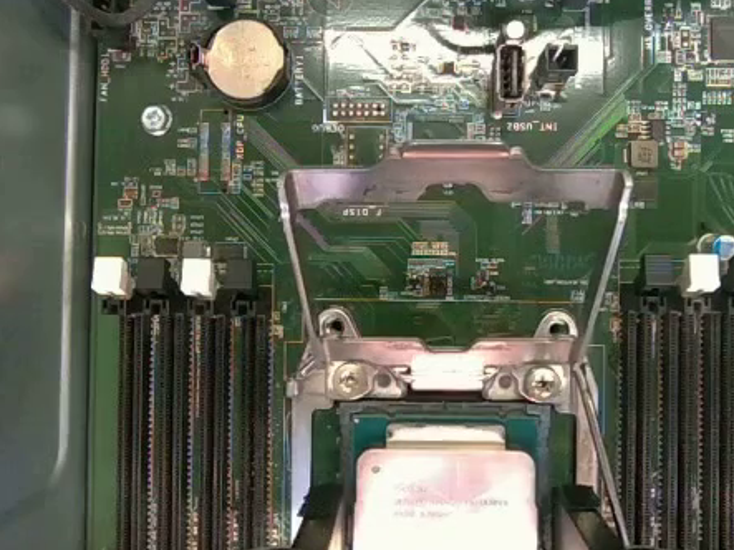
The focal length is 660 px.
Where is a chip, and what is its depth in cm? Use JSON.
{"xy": [731, 32], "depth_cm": 16.5}
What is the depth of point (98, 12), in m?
0.151
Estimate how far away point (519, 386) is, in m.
0.159
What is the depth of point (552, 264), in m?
0.164
